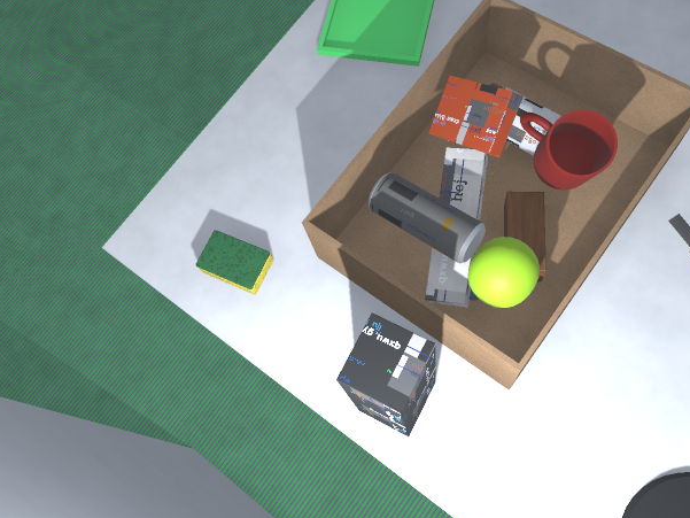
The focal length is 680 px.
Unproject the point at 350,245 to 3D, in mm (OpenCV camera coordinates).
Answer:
(8, -19, 919)

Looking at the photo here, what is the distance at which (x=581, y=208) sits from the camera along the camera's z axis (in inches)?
35.29

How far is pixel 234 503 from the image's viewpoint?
150.1 cm

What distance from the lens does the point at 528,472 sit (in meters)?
0.795

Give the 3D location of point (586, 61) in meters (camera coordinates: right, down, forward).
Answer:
(0.310, -0.254, 0.879)

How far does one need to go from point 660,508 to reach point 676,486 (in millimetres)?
30

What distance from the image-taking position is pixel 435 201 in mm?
781

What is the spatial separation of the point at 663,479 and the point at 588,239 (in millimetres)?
296

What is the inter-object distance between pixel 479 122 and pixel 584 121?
4.86 inches

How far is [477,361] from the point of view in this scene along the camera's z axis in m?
0.813

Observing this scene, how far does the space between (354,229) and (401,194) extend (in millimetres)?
152

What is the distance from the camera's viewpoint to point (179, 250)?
0.951 metres

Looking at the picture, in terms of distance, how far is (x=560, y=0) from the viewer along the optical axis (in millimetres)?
1017

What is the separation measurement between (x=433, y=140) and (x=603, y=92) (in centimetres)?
23.0

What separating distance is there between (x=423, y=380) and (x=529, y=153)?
381 mm

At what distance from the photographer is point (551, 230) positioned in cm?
89.1

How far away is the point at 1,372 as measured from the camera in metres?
1.923

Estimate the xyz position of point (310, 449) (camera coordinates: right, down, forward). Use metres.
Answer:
(-0.088, 0.488, 1.744)
